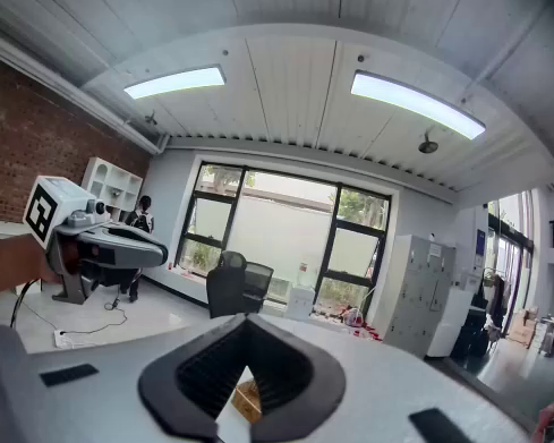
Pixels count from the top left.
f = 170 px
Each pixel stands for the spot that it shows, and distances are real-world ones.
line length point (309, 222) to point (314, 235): 23 centimetres.
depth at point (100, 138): 176 centimetres.
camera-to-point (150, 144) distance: 254 centimetres.
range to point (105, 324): 110 centimetres.
